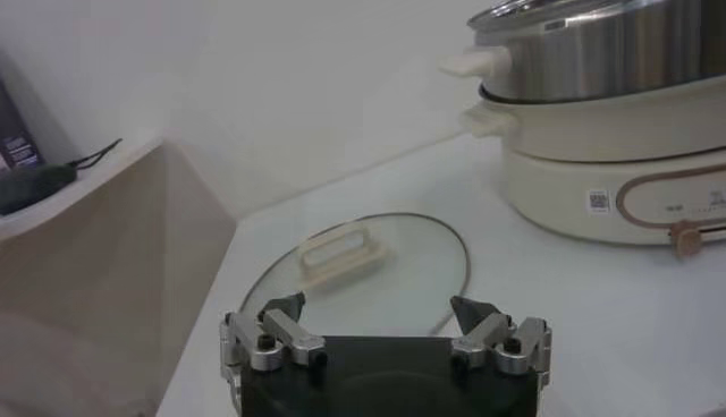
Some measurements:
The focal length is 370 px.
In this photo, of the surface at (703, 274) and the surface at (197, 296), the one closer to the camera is the surface at (703, 274).
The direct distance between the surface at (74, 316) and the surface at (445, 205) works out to 0.84 meters.
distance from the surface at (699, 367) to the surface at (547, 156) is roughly 0.19 meters
